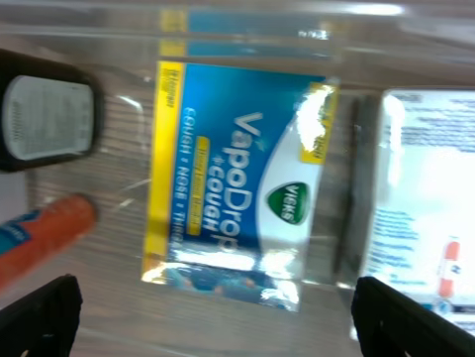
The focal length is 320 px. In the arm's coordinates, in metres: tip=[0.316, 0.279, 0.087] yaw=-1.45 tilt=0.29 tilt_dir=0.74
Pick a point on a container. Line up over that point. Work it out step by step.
Container: pixel (2, 107)
Where the gripper would land: (234, 224)
Error right in the picture ≈ -0.096 m
Error up in the picture ≈ 0.055 m
Picture right, in the arm's axes = (cos(yaw), sin(yaw)) = (cos(-1.45), sin(-1.45)) = (0.121, -0.993)
Picture up, in the arm's axes = (-sin(yaw), cos(yaw)) = (0.993, 0.121)
Move = error right × picture right + error up × picture up = -0.096 × (0.121, -0.993) + 0.055 × (0.993, 0.121) = (0.043, 0.102) m
New position = tip + move = (0.316, 0.279) + (0.043, 0.102) = (0.359, 0.381) m
Distance to move = √(0.043² + 0.102²) = 0.111 m
Lined up to begin with (within 0.02 m)? 0.111 ≥ 0.02, so no
